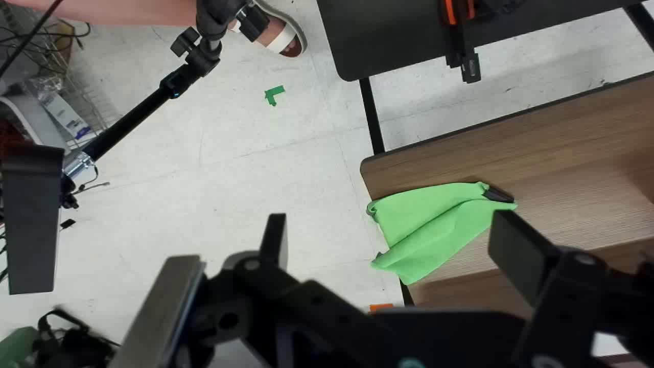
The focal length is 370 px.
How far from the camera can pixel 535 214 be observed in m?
0.646

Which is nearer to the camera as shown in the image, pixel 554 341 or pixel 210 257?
pixel 554 341

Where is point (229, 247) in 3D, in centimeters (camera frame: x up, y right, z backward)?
(-32.9, -52.5, -198.6)

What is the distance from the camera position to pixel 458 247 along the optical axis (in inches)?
27.73

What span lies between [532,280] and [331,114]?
1.408 m

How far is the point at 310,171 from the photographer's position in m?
1.662

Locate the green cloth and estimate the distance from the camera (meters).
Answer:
[434, 219], 0.692 meters

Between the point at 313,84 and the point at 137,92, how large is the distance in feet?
2.286

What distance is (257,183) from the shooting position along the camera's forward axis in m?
1.741

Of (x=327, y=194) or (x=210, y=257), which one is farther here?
(x=210, y=257)

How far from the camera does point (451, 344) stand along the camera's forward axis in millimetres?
85

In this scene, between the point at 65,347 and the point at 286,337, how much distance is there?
3108 millimetres

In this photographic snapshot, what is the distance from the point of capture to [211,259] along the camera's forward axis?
6.736 feet

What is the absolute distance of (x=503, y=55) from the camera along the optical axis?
1.308 meters

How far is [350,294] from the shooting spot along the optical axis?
80.77 inches

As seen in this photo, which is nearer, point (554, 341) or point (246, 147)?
point (554, 341)

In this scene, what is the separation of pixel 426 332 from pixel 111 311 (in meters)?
2.885

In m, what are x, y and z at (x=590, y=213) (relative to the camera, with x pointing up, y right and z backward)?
(-0.047, 0.438, -0.627)
